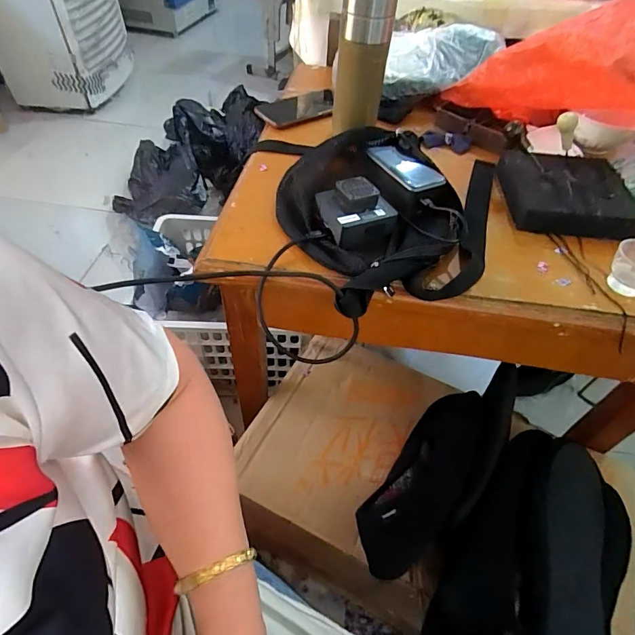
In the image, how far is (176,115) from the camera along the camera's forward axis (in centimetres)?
154.9

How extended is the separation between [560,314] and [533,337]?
4.6 cm

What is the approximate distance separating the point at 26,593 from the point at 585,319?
1.619 feet

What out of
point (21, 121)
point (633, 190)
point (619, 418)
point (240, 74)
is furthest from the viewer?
point (240, 74)

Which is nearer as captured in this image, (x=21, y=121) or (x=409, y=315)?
(x=409, y=315)

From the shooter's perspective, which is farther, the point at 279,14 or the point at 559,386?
the point at 279,14

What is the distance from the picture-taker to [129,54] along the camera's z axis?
195.0 centimetres

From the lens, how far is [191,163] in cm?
137.1

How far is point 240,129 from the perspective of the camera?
4.884 feet

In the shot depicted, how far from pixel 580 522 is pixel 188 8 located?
2.719 meters

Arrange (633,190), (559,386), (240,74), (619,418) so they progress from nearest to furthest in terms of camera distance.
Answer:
(633,190) → (619,418) → (559,386) → (240,74)

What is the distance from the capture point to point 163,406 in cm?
30.7

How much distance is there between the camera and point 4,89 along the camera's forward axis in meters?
1.788

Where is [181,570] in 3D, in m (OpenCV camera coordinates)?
(-0.094, 0.174, 0.287)

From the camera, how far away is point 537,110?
25.48 inches

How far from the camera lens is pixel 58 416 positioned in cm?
20.5

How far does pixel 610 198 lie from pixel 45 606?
0.657 metres

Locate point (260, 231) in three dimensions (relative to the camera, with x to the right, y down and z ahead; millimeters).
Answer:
(-66, -100, 483)

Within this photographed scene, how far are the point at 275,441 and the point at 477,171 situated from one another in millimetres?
500

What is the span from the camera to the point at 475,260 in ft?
1.499

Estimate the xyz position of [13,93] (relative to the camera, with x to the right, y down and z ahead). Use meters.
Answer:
(-1.302, -0.961, 1.782)

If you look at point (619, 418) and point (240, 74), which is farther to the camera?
point (240, 74)

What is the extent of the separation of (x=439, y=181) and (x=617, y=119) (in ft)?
1.123
